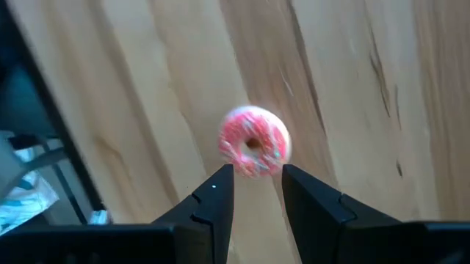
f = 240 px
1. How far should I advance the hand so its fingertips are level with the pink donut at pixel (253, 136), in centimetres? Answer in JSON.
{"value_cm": 4.9}
